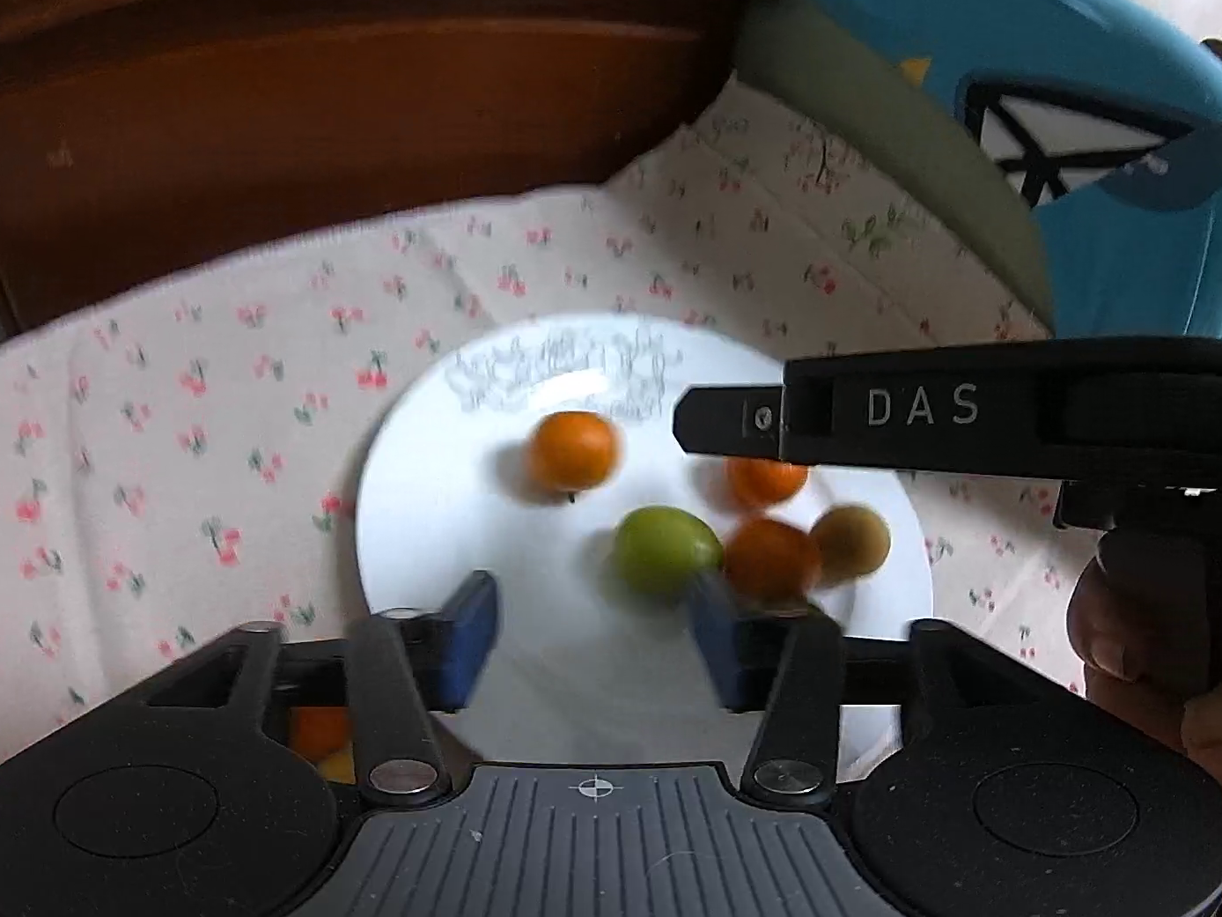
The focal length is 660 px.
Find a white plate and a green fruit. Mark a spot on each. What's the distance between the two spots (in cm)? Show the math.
White plate: at (436, 524), depth ≈ 20.8 cm
Green fruit: at (665, 548), depth ≈ 20.1 cm
Offset in the image plane ≈ 7.4 cm
Depth offset = 20.8 - 20.1 = 0.7 cm
Distance = sqrt(offset in the image plane^2 + depth offset^2) = sqrt(7.4^2 + 0.7^2) = 7.4 cm
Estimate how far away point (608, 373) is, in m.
0.273
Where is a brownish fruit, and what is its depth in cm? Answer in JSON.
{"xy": [852, 541], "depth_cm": 21.1}
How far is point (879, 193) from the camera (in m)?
0.296
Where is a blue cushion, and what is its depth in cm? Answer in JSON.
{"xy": [994, 70], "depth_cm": 22.6}
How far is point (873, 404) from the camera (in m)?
0.098
